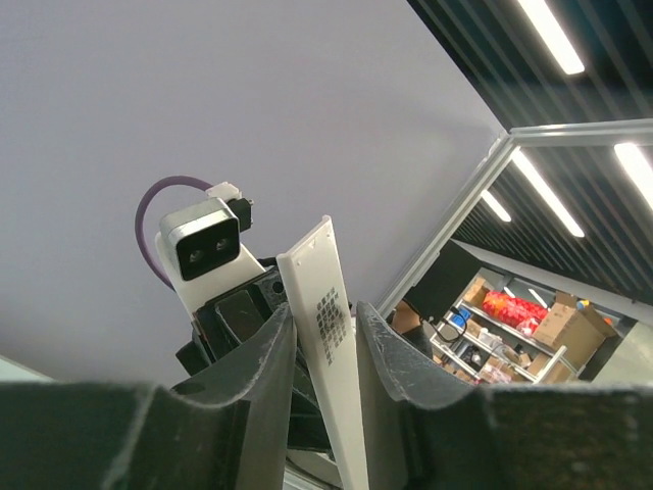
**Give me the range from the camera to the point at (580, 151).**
About 108.0 in.

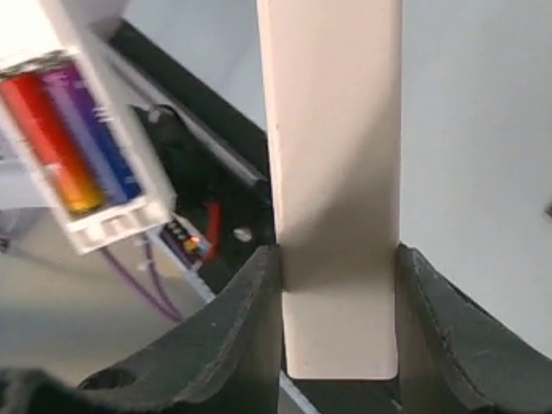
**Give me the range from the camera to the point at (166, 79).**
About 28.4 in.

